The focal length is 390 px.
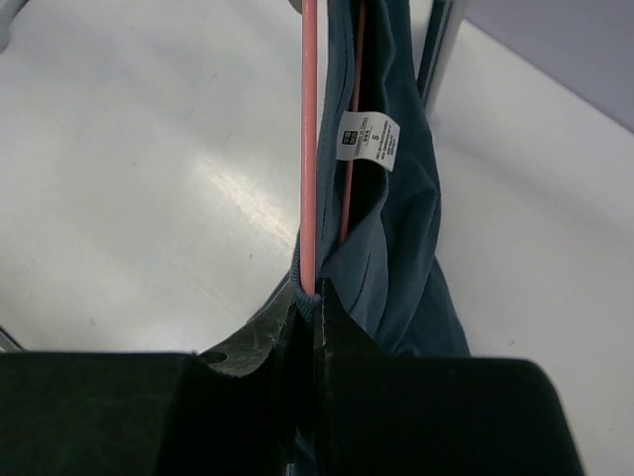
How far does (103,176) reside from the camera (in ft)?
1.70

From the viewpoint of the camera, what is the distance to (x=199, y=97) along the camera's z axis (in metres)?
0.52

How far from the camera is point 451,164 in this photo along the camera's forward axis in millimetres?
488

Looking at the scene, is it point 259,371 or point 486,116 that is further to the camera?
point 486,116

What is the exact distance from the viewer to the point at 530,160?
0.48 m

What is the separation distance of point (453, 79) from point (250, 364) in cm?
51.7

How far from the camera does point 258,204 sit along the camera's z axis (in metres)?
0.50

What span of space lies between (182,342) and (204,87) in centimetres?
33.6

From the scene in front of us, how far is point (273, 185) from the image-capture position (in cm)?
50.0

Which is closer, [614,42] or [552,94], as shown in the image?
[614,42]

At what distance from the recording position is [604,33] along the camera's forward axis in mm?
400

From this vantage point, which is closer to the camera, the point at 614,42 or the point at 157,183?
the point at 614,42

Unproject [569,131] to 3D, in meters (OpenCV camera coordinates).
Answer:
(0.305, -0.130, 0.482)

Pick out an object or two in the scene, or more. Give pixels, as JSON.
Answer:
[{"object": "white label", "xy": [367, 135]}, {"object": "hanger", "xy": [308, 149]}]

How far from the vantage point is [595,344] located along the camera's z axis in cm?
45.1

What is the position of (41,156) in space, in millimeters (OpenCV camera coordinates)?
(-392, -109, 529)

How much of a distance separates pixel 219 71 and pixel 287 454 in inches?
21.02

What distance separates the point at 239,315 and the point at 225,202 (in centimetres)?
14.5
